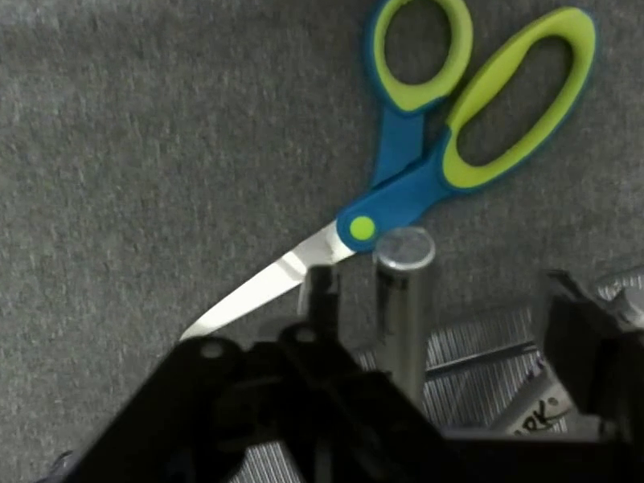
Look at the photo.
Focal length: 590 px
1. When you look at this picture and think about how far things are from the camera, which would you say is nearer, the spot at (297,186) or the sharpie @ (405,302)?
sharpie @ (405,302)
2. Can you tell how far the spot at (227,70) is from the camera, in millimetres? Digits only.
235
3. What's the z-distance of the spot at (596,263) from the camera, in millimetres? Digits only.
254
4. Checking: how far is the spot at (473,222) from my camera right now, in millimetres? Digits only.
250
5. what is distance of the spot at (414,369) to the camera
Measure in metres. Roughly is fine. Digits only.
0.17
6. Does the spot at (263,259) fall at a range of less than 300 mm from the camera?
yes
